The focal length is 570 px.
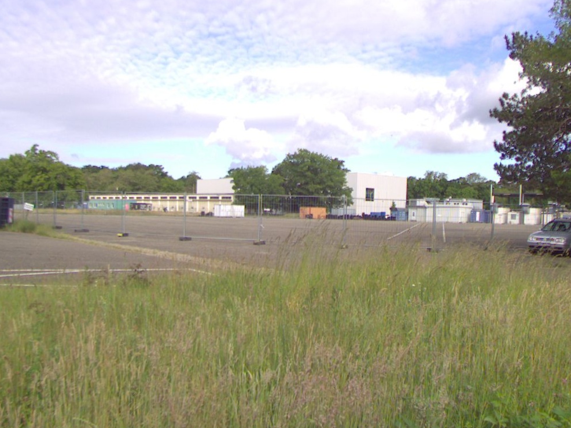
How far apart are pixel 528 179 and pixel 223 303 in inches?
915

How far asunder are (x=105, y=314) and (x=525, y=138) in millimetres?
24802

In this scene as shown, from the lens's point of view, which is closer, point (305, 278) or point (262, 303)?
point (262, 303)

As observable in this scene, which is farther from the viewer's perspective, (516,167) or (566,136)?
(566,136)

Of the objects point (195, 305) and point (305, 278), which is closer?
point (195, 305)

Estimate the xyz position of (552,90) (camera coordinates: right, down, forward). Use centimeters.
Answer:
(1046, -465, 2259)

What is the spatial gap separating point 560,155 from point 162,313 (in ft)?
82.7

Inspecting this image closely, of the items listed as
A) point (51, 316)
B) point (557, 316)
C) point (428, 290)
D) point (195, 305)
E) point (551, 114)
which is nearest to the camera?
point (51, 316)

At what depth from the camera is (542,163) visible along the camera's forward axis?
31.2 meters

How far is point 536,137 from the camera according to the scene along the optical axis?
2600cm

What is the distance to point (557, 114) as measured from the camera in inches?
1040

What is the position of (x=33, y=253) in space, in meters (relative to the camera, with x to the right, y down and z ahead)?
(-6.53, 0.98, 14.90)

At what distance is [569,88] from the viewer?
22.2 m

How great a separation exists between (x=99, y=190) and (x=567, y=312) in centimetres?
2533

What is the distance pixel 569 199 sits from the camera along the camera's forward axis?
26441 millimetres

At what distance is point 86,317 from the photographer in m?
5.19

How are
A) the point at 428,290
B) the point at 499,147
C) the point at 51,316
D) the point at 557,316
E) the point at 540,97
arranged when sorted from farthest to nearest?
the point at 499,147
the point at 540,97
the point at 428,290
the point at 557,316
the point at 51,316

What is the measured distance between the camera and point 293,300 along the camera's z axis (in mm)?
6095

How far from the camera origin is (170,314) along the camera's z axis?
5.74m

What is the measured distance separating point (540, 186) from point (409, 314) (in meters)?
22.7

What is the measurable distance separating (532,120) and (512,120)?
7.92ft

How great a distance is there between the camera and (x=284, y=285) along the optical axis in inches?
260

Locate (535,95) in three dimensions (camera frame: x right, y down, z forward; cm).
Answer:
(999, -453, 2296)
